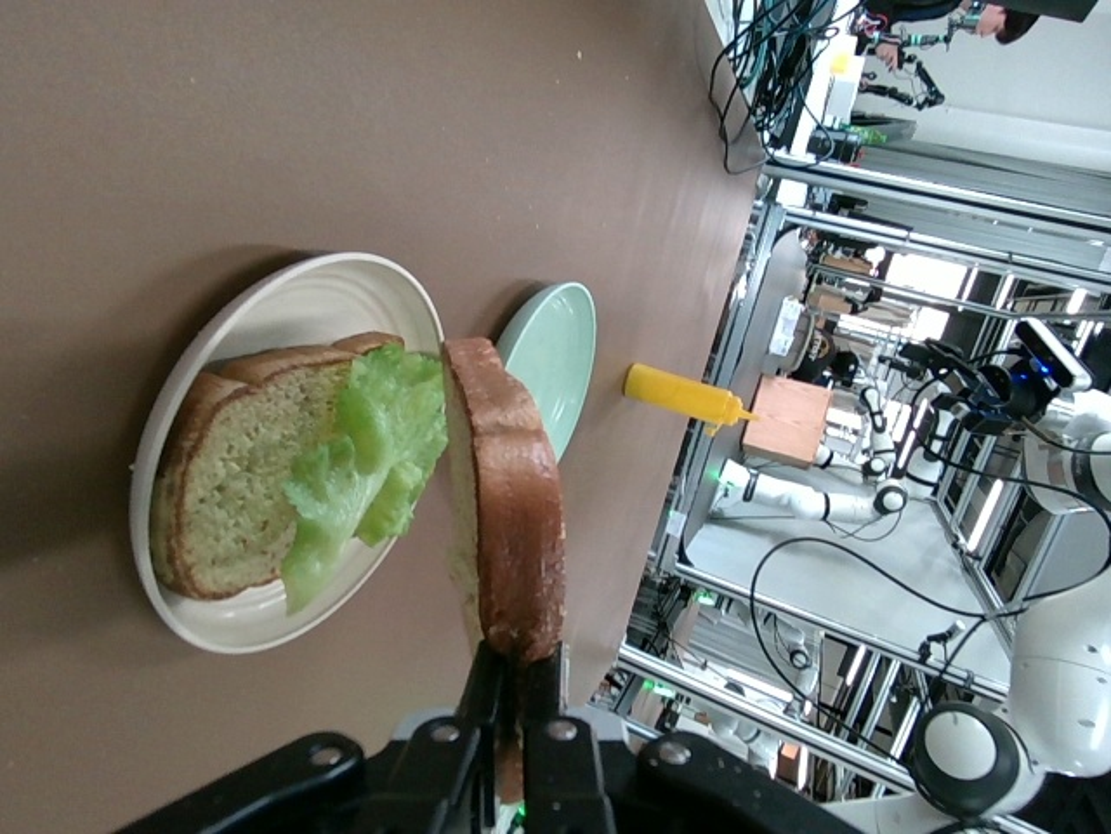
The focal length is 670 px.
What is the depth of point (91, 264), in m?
0.222
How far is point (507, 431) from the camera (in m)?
0.155
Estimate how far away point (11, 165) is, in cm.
19.4
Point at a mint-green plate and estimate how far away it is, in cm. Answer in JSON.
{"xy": [545, 346], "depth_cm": 58.8}
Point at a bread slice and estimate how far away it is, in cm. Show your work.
Location: (221, 513)
Opposite edges: (177, 592), (303, 348)
Size in pixels = √((303 − 177)² + (592 − 348)²) = 275 px
Physical size ≈ 11.6 cm
Distance = focal length × physical size / size in pixels = 670 × 11.6 / 275 = 28.3 cm
